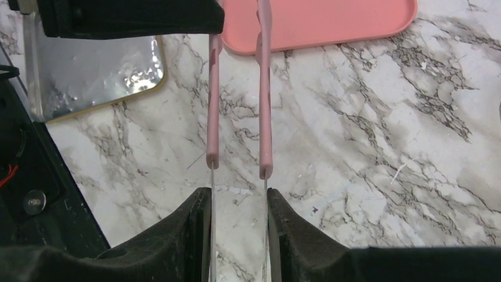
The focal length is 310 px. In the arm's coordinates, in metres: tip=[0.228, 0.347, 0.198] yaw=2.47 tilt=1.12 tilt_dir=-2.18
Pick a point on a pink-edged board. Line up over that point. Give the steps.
Pink-edged board: at (326, 14)
Going straight down, the gripper lands at: (271, 214)
Offset right in the picture: about 0.071 m
Offset up in the picture: about 0.227 m
Picture right, in the arm's axes = (cos(yaw), sin(yaw)) = (cos(2.47), sin(2.47)) = (-0.783, 0.622)
Picture up, in the arm's axes = (-sin(yaw), cos(yaw)) = (-0.622, -0.783)
Move = offset right * picture right + offset up * picture up = 0.071 * (-0.783, 0.622) + 0.227 * (-0.622, -0.783) = (-0.197, -0.134) m
Target = tip + move = (0.228, 0.347) + (-0.197, -0.134) = (0.031, 0.213) m
Length of the move = sqrt((-0.197)^2 + (-0.134)^2) = 0.238 m
Lined up to begin with (within 0.02 m)? 0.238 >= 0.02, so no
